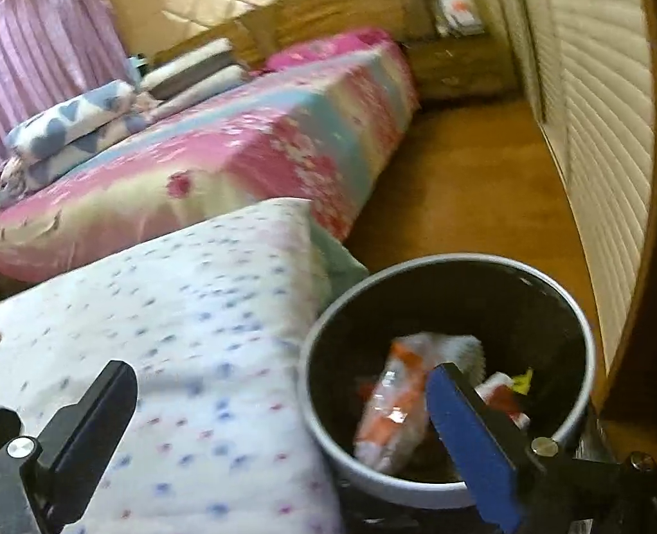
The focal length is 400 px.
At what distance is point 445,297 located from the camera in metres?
0.33

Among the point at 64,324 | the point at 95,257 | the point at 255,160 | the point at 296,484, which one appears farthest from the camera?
the point at 95,257

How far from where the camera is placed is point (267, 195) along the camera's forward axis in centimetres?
78.7

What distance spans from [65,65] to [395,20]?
8.292ft

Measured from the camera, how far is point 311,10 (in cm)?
218.9

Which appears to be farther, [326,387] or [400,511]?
[326,387]

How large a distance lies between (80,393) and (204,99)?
1.97m

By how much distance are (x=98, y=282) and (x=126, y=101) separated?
1654 mm

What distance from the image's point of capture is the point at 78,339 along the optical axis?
1.133ft

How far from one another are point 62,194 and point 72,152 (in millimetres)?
647

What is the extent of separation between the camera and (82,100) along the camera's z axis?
1530mm

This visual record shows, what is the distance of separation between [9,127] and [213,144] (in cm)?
240.8

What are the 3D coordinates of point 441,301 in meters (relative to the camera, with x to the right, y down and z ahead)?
(0.097, 0.029, 0.327)

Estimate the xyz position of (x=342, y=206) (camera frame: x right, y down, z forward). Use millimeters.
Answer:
(39, -157, 1031)

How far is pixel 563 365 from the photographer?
0.784ft

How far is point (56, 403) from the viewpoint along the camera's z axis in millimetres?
268

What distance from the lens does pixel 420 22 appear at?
2.01 meters

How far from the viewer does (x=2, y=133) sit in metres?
1.94

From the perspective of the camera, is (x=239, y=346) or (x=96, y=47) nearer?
(x=239, y=346)

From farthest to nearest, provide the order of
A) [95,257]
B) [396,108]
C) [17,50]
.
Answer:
[17,50], [396,108], [95,257]

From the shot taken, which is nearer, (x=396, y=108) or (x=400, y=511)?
(x=400, y=511)

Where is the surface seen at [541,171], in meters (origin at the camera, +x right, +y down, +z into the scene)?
(0.819, -0.351, 1.319)

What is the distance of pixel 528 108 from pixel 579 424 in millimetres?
2177
